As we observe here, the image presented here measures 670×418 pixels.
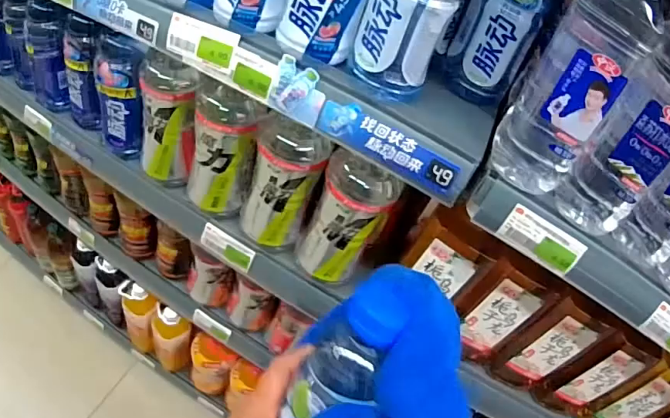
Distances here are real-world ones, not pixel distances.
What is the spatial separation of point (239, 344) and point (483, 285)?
20.34 inches

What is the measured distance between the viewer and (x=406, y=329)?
0.259 meters

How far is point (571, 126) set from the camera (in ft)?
1.079

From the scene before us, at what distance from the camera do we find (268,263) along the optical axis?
2.088ft

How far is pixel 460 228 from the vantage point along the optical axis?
0.489 metres

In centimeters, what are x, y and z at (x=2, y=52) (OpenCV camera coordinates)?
(-57.0, -27.7, 64.4)

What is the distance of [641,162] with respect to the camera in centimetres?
31.6

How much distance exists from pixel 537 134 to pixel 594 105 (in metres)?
0.055

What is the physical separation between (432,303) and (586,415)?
50.6cm

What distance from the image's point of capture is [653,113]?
11.41 inches

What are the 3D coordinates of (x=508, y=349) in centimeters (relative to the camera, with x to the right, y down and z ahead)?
(22.8, 17.9, 56.6)

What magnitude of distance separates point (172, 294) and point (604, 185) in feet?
2.575

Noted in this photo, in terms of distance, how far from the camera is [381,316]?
266 millimetres

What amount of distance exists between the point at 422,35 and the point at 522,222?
0.179 meters

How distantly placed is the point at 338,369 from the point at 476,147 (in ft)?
0.755

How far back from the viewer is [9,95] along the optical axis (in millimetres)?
690

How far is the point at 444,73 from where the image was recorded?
453 mm

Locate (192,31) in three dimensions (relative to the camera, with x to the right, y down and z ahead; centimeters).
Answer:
(-13.5, -17.3, 42.1)
